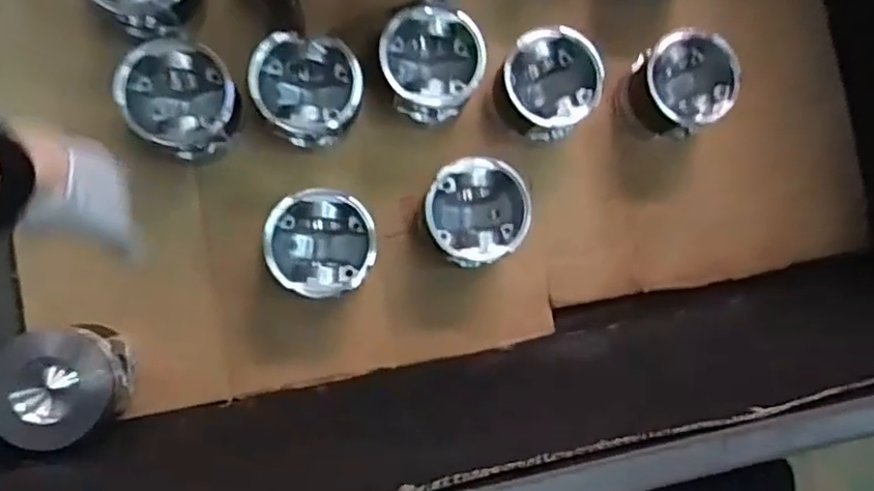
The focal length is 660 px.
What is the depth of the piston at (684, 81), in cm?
78.0
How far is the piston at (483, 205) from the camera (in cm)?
73.9
